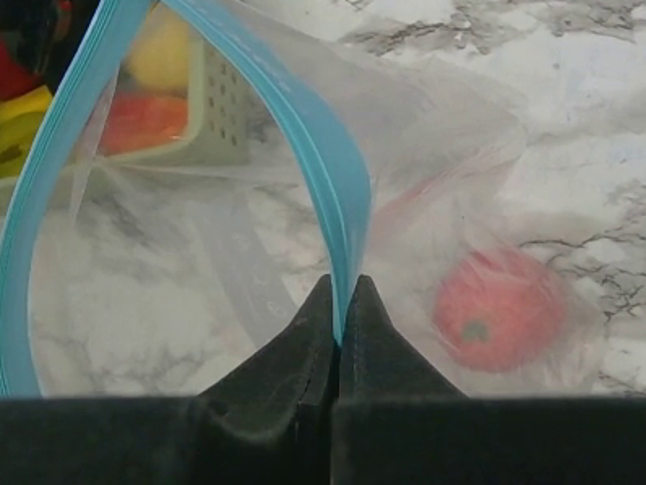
[request] From the camera's point of view, how much farther is pixel (137, 274) than pixel (490, 138)? Use inches. Roughly is fine. Digits only.
[reply] 3
[request] Pixel (458, 2) is how far from the camera? Use inches. Roughly is fine. Digits only.
[reply] 16
[request] Let me know the depth of pixel (125, 266). Use inches. Roughly is fine. Digits only.
[reply] 18
